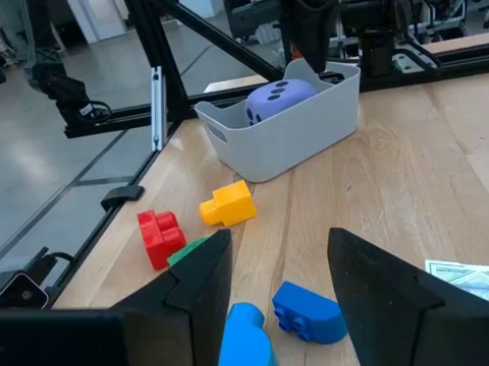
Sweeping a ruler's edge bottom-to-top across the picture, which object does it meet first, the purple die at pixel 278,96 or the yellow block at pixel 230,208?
the yellow block
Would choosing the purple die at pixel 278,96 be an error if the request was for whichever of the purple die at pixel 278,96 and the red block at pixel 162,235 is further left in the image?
yes
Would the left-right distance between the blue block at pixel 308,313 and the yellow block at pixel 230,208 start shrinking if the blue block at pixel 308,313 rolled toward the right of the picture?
no
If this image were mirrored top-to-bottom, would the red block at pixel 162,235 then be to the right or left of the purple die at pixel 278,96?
left
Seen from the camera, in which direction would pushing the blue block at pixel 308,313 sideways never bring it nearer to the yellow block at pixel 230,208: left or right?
right
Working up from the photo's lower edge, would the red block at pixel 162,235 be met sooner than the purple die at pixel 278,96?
yes
